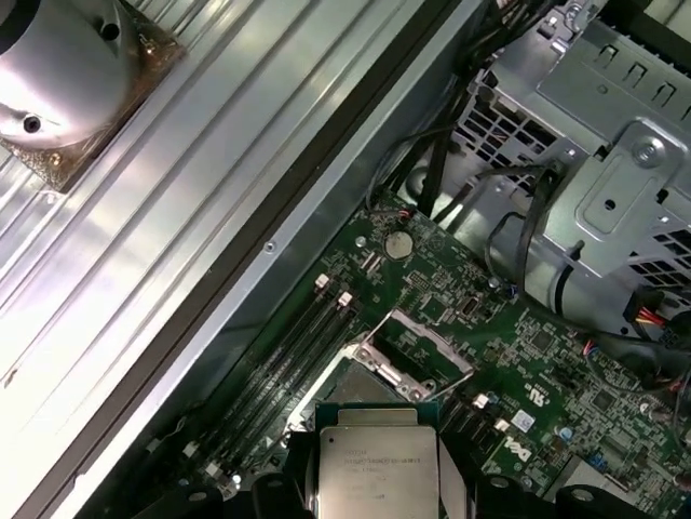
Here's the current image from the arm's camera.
### I want to know how far the spot at (522, 455) is from the camera.
Approximately 29.7 cm.

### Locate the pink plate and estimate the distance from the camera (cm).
Can't see any pink plate.

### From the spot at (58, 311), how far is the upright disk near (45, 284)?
No upright disk in this image.

### round coin battery visible? Return a boolean.
True

### What's the range from the camera to the spot at (388, 93)?
Approximately 17.0 cm.

